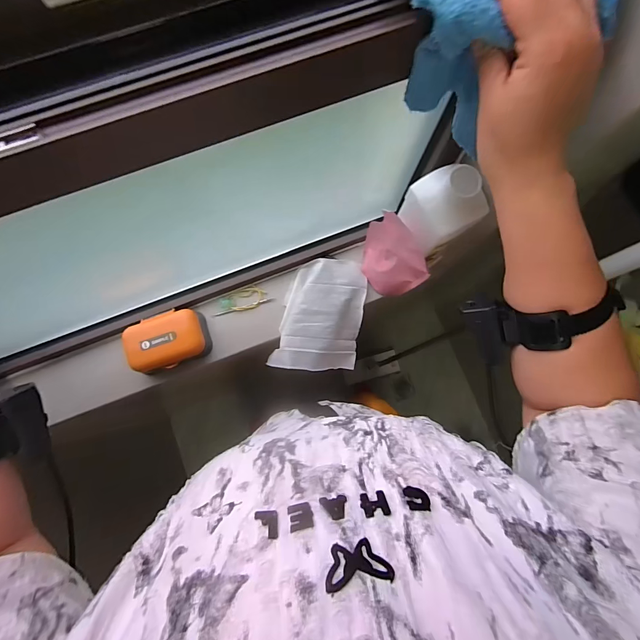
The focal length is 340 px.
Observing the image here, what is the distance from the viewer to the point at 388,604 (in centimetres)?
18.3

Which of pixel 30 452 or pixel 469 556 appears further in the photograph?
pixel 30 452

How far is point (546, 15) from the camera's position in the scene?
20.5cm

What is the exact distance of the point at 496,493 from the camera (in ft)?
0.825

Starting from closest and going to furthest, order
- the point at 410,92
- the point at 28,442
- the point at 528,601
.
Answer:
the point at 528,601, the point at 410,92, the point at 28,442

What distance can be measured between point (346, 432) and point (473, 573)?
13.8 centimetres

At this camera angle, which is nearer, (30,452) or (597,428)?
(597,428)

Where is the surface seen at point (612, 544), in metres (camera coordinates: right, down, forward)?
(0.181, 0.139, 0.213)

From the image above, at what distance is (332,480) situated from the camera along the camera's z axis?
0.261m

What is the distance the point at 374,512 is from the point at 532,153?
0.270m

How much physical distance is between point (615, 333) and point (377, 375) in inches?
46.83

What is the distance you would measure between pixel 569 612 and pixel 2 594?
0.365 m

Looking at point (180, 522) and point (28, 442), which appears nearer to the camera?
point (180, 522)

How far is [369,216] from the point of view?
58.9cm

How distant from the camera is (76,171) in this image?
439 millimetres

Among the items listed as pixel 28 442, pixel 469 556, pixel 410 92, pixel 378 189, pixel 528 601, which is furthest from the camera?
pixel 378 189

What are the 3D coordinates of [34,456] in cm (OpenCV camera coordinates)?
(-27.3, 13.1, 32.9)

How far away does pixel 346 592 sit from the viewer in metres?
0.187

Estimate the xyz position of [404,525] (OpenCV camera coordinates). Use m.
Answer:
(0.055, 0.135, 0.225)

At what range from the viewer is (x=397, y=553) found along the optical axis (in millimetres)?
207

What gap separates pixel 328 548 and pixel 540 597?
0.118 m

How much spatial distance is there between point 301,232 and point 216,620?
550 mm

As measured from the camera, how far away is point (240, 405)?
1.491 metres
